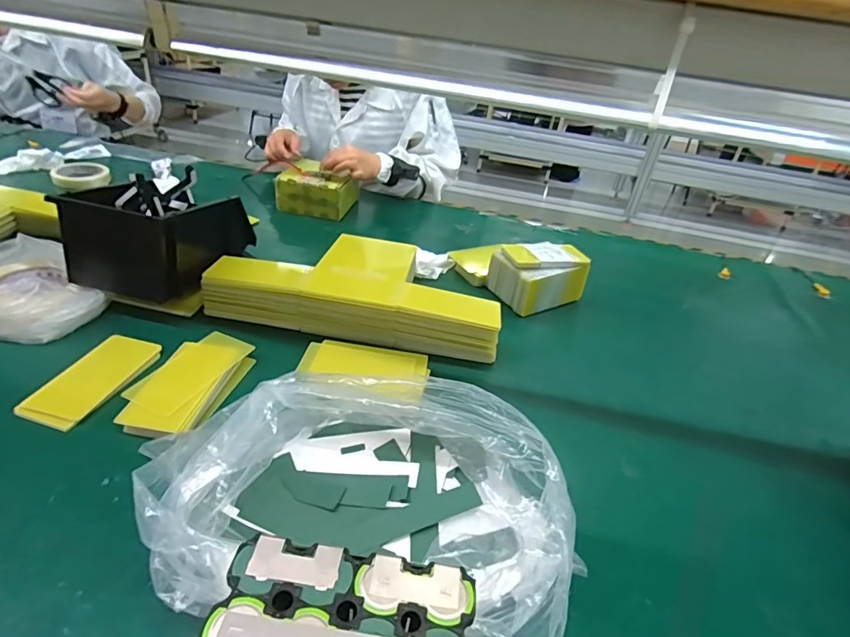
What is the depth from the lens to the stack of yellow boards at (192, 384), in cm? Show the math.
Opposite edges: (130, 433), (242, 341)
Actual size across the line of sight ~ 17.2 cm
Apparent size = sqrt((242 - 130)**2 + (433 - 341)**2) = 145 px
Focal length ~ 480 px
Depth = focal length * actual size / apparent size = 480 * 17.2 / 145 = 56.9 cm
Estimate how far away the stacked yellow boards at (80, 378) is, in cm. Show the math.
Opposite edges: (37, 423), (148, 341)
Actual size across the line of sight ~ 16.2 cm
Apparent size = sqrt((148 - 37)**2 + (423 - 341)**2) = 138 px
Depth = focal length * actual size / apparent size = 480 * 16.2 / 138 = 56.3 cm
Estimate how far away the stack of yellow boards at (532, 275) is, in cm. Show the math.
Opposite edges: (486, 278), (587, 278)
Actual size across the line of sight ~ 17.5 cm
Apparent size = 587 - 486 = 101 px
Depth = focal length * actual size / apparent size = 480 * 17.5 / 101 = 83.2 cm
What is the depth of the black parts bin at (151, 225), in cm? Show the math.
Opposite edges: (64, 259), (247, 216)
Actual size across the line of sight ~ 28.3 cm
Apparent size = sqrt((247 - 64)**2 + (259 - 216)**2) = 188 px
Depth = focal length * actual size / apparent size = 480 * 28.3 / 188 = 72.3 cm
